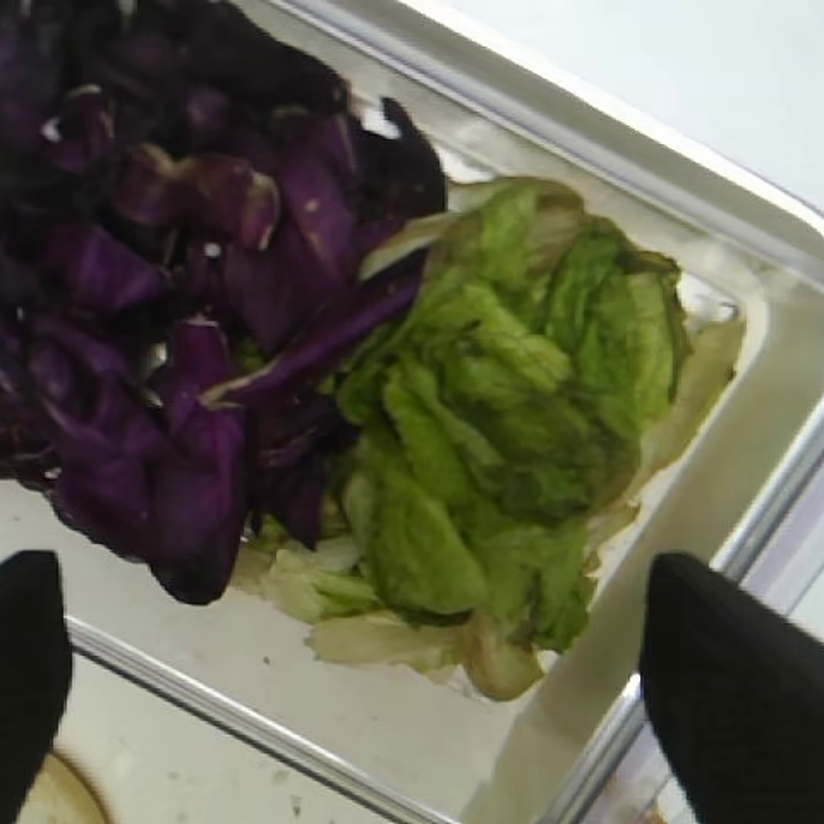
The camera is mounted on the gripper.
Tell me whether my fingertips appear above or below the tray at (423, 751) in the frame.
above
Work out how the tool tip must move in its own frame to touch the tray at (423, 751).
right: 1.8cm, down: 10.0cm and forward: 7.5cm
